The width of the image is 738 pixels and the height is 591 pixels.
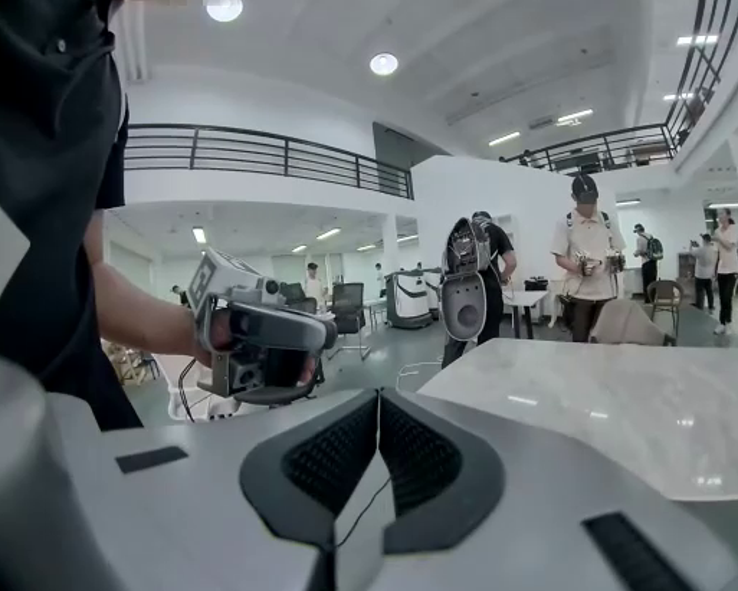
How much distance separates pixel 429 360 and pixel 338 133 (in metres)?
4.66

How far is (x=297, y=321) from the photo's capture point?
17.8cm

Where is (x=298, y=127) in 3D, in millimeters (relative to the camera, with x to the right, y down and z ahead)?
(-1395, -3183, 3417)

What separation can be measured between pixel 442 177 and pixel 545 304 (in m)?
3.29

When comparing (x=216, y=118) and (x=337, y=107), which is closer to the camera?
(x=216, y=118)

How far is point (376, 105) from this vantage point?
4203mm

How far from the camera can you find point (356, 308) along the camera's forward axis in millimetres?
2920

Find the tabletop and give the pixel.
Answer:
(643,407)

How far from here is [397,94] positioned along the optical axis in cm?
449.9

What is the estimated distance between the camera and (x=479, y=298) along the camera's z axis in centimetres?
135.1

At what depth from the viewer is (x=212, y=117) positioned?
252.5 cm

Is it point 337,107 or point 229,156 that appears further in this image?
point 337,107

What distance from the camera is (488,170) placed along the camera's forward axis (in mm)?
3405

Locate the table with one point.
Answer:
[607, 401]

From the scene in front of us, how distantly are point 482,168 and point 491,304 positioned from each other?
11.460 ft

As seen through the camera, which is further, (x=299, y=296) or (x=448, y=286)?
(x=299, y=296)

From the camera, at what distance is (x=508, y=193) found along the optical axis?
10.566 ft

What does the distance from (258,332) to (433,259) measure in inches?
191.13

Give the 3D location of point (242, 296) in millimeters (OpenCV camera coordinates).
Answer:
(-130, 2, 209)
